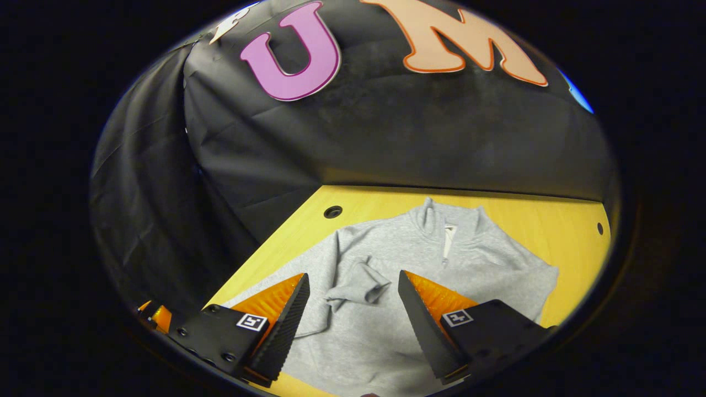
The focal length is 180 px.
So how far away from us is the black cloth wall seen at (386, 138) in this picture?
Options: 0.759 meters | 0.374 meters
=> 0.374 meters
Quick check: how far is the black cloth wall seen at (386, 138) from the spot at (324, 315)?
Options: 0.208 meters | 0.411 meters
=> 0.411 meters
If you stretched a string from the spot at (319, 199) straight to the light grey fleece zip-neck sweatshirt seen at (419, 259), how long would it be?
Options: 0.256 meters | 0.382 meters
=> 0.382 meters
